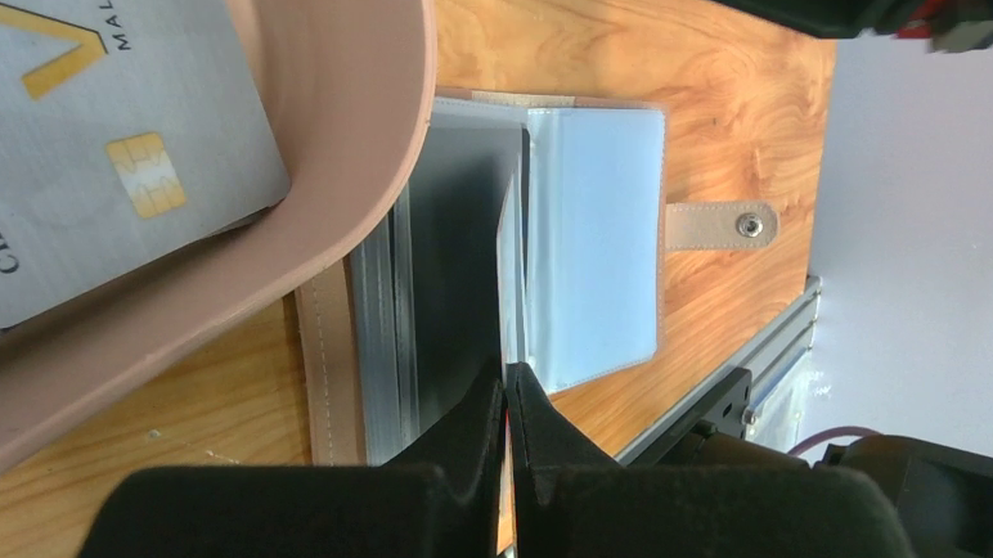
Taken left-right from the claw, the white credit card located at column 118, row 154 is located 2.1in left.
